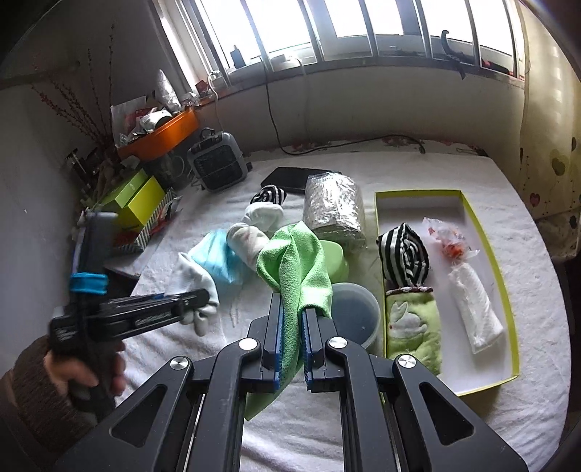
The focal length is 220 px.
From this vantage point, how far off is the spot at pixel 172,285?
0.222 metres.
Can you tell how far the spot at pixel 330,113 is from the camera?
0.505 metres.
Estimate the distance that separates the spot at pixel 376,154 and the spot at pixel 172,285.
0.468 metres.
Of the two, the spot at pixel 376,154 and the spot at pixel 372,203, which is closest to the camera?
The spot at pixel 372,203.
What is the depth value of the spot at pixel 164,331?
0.293 metres.
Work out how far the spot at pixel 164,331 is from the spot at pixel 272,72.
0.636 metres.
